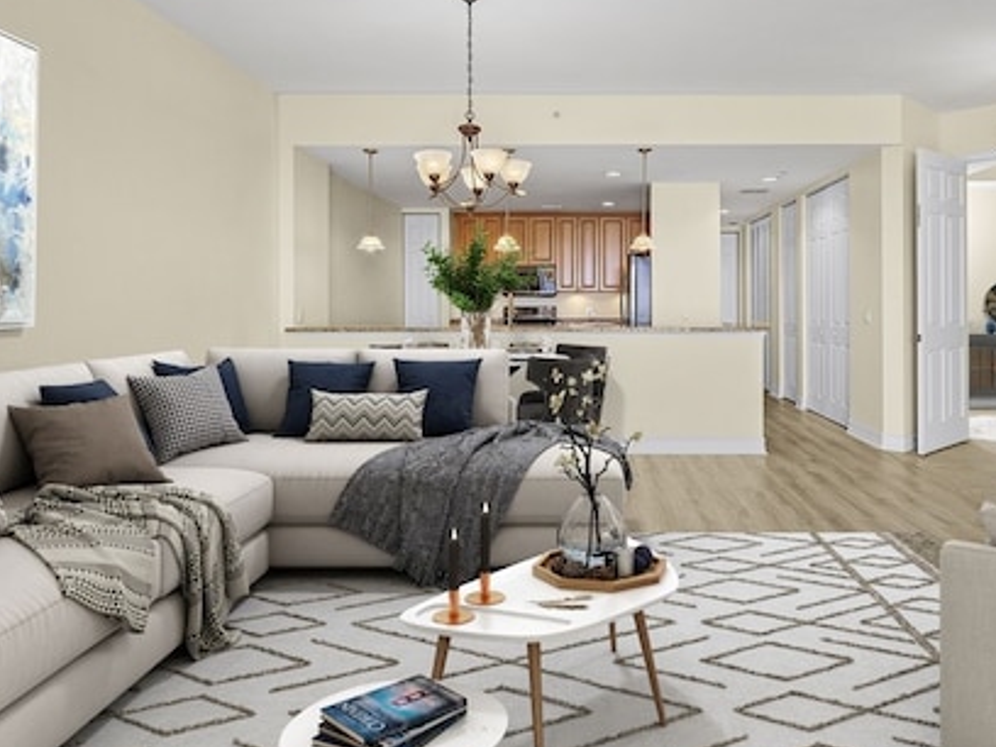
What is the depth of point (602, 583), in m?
2.516
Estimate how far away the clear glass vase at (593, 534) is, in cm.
263.5
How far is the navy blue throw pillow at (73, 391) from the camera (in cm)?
339.1
